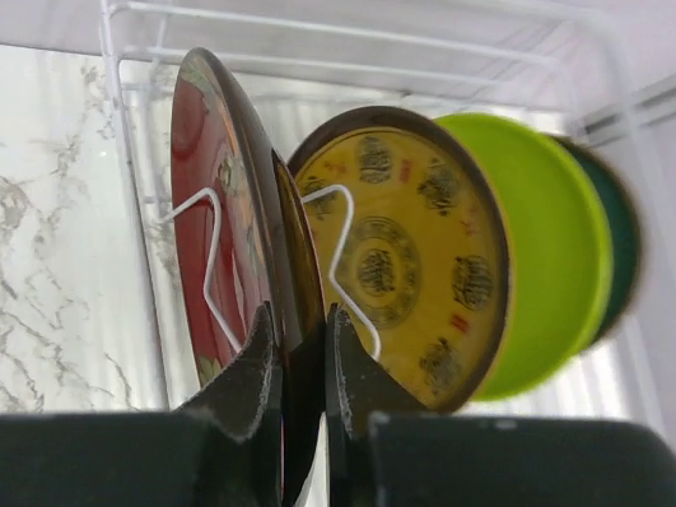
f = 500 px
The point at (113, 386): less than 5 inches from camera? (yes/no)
No.
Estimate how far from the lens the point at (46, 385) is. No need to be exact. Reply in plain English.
Its depth is about 9 inches.
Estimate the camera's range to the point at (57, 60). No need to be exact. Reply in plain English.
10 inches from the camera.
